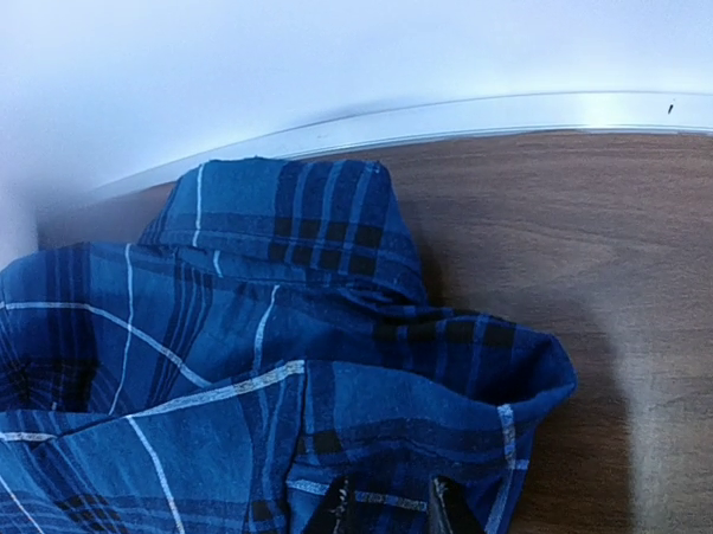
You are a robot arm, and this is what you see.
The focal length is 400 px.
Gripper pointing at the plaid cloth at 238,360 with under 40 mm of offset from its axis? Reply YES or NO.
NO

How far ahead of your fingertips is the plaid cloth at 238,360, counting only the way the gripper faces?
0.046 m

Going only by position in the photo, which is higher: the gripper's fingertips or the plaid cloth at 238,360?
the plaid cloth at 238,360

